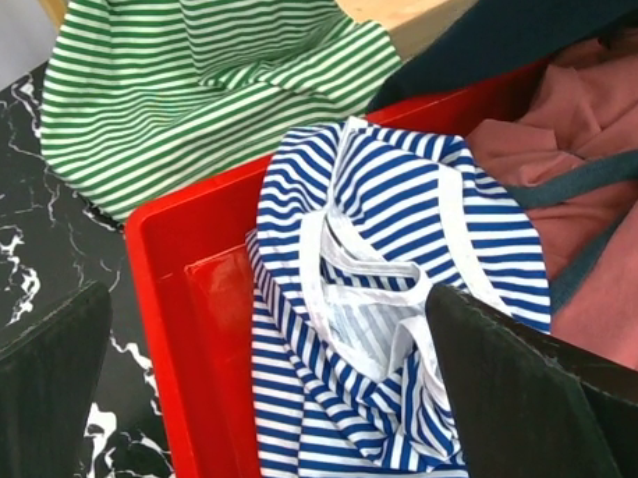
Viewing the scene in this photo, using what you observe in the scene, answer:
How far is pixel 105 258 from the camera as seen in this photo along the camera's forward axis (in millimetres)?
467

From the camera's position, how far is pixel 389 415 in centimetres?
32.3

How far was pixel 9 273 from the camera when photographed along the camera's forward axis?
0.47 m

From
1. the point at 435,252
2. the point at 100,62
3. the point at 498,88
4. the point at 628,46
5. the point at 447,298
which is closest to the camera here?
the point at 447,298

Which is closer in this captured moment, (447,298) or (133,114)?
(447,298)

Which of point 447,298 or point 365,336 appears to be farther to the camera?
point 365,336

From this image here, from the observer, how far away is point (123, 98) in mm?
488

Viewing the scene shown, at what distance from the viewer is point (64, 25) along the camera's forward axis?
427 millimetres

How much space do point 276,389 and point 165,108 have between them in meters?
0.27

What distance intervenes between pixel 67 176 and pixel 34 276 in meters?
0.10

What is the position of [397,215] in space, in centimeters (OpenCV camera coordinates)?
(4.4, -1.4, 31.2)

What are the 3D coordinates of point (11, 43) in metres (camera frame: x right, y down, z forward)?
(-0.343, -0.218, 0.575)

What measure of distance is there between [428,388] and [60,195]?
1.307ft

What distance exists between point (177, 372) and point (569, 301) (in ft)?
0.76

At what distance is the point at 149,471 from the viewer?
375mm

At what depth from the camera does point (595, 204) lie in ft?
1.06

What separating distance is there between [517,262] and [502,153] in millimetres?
76

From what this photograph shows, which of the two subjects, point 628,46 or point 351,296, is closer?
point 351,296

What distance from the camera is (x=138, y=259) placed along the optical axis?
36.9 cm

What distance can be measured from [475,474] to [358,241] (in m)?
0.20

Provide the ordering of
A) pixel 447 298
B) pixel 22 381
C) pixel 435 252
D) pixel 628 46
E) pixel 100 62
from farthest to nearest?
pixel 100 62 → pixel 628 46 → pixel 435 252 → pixel 447 298 → pixel 22 381

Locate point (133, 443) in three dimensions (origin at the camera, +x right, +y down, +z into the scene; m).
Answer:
(-0.135, 0.148, 0.386)

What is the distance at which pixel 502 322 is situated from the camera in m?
0.12
